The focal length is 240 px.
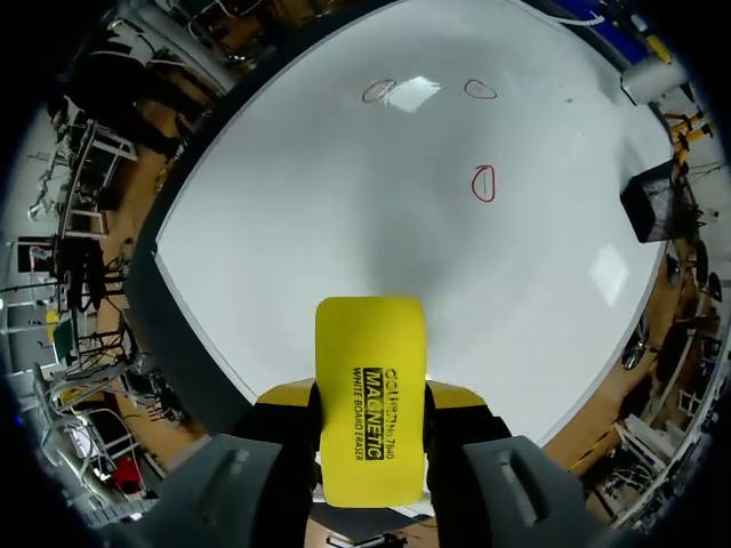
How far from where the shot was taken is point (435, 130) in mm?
199

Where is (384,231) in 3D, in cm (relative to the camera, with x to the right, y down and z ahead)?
(1.1, -4.3, 20.9)

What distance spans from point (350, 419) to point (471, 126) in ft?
0.856

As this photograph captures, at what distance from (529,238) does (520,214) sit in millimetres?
24

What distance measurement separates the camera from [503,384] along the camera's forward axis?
0.193m

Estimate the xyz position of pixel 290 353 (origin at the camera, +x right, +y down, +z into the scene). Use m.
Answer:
(-0.082, 0.075, 0.226)

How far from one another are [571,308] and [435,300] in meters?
0.148

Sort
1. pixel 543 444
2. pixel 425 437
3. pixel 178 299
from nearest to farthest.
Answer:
pixel 425 437 < pixel 543 444 < pixel 178 299

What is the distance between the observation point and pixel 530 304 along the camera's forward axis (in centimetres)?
18.8

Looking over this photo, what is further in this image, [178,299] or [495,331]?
[178,299]

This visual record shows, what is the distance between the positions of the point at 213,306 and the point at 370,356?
242 millimetres

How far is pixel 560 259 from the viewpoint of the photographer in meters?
0.181

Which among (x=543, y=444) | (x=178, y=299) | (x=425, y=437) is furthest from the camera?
(x=178, y=299)

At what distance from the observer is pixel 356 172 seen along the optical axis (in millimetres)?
212

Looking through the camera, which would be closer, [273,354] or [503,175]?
[503,175]

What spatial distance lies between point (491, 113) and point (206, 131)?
0.389 metres

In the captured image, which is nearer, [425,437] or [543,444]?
[425,437]

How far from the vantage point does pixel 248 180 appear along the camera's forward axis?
23.3 cm

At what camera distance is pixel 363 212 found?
0.212 m

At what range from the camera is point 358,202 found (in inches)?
8.36

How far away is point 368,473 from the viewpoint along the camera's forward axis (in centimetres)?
8.1

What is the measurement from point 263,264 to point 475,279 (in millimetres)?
205

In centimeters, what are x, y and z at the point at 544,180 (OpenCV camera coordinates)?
(17.3, -9.9, 18.1)
